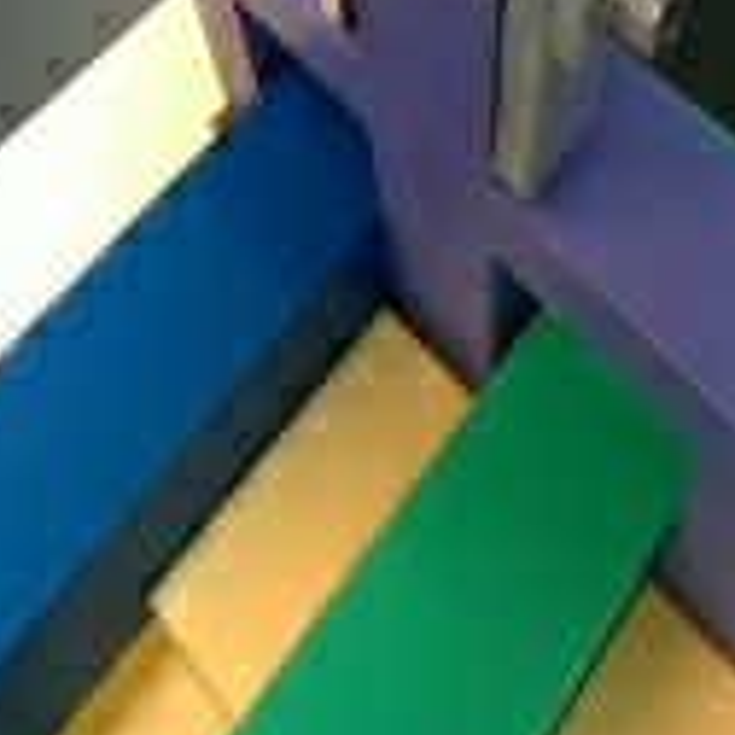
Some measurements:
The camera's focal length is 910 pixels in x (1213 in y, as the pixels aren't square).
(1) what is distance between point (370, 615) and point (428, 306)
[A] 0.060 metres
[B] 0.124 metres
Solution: A
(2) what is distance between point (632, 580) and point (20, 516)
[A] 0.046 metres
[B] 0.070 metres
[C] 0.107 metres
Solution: C
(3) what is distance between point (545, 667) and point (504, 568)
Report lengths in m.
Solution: 0.014 metres
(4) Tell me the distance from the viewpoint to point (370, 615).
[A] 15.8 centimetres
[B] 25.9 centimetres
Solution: A
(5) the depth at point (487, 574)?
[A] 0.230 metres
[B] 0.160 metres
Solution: B
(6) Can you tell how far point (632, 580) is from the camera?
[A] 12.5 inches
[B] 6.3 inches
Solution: B
